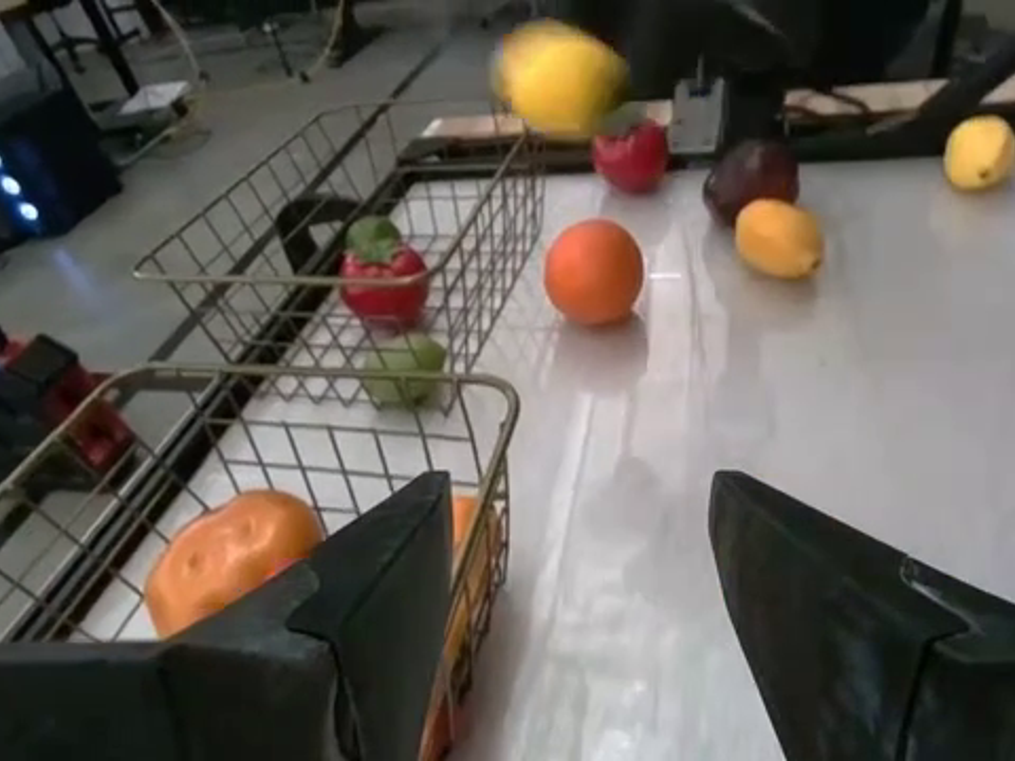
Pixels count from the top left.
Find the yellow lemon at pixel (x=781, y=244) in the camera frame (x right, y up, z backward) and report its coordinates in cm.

18.9, 10.3, -49.1

